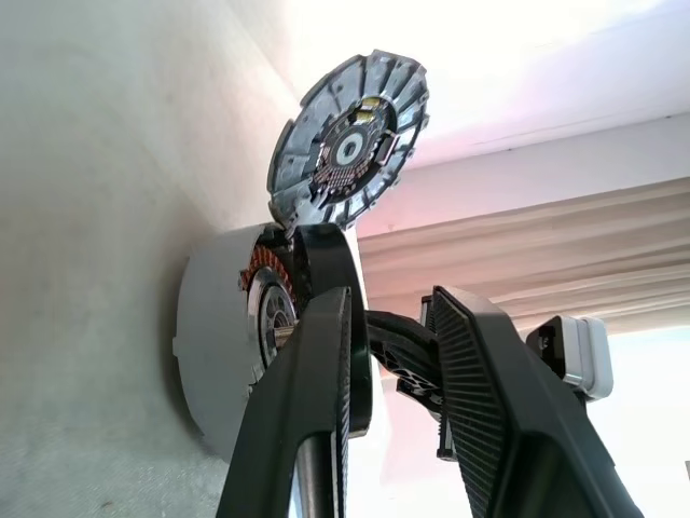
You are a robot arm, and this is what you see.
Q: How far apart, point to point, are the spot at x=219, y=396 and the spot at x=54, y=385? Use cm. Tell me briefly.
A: Just about 4.6 cm.
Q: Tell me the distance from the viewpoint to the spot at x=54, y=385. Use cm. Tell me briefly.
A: Estimated at 9.9 cm.
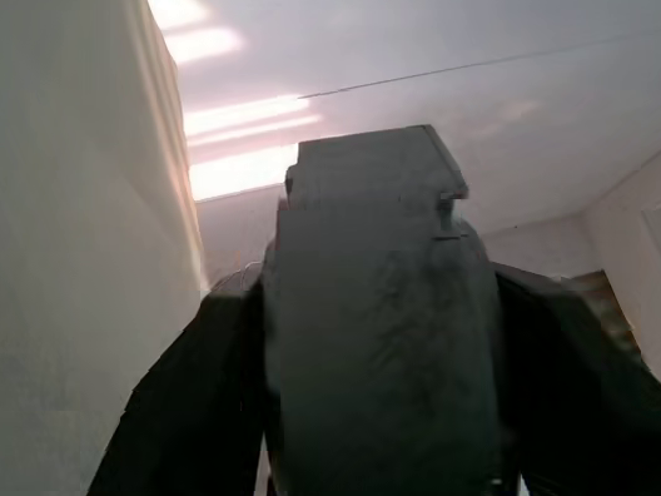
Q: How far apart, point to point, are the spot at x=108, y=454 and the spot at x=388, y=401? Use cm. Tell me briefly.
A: Just about 3.7 cm.
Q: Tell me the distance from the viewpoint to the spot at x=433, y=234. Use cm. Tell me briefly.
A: Estimated at 8.0 cm.
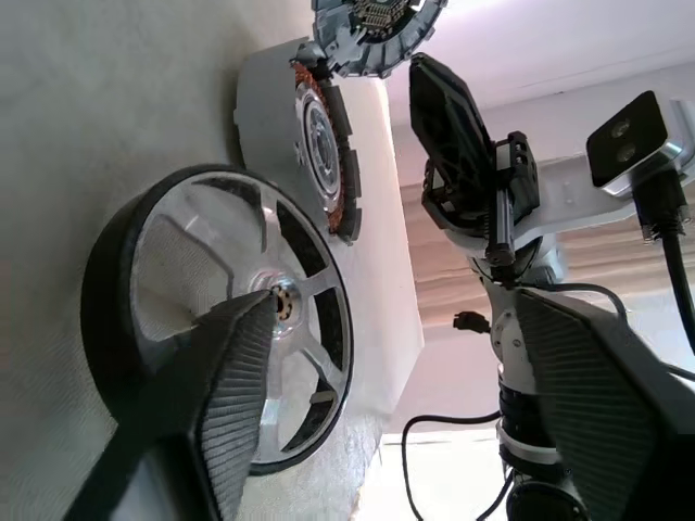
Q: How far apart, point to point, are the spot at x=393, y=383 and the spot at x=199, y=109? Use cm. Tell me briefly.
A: Just about 34.6 cm.
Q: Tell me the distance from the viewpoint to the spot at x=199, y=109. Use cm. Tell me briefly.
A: Estimated at 15.8 cm.
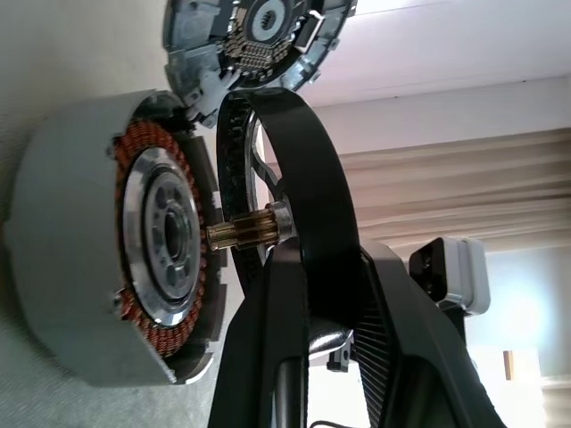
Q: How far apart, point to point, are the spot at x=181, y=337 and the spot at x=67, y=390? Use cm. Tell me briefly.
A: Just about 3.7 cm.
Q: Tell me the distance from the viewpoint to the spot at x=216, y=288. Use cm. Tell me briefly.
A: Estimated at 15.6 cm.
